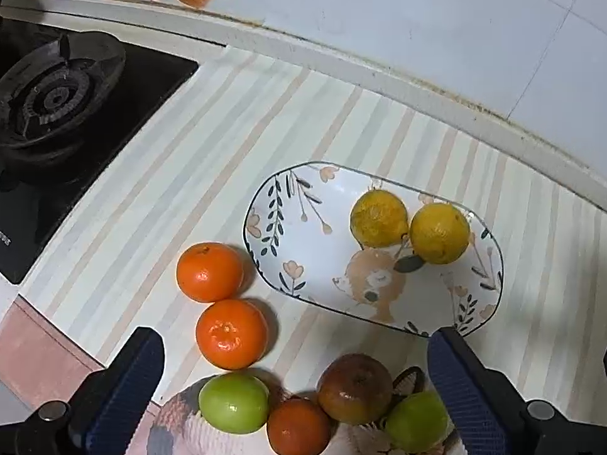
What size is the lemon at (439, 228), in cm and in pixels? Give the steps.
Actual span ≈ 6.0 cm
Endpoints: (439, 203), (439, 264)
Span in pixels = 264 − 203 = 61 px
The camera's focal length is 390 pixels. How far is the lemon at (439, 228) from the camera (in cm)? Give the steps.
Depth = focal length × actual span / span in pixels = 390 × 6.0 / 61 = 38.4 cm
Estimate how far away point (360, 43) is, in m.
0.47
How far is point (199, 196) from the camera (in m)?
0.43
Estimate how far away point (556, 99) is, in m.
0.38
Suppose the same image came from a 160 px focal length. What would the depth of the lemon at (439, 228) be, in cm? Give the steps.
Depth = focal length × actual span / span in pixels = 160 × 6.0 / 61 = 15.7 cm
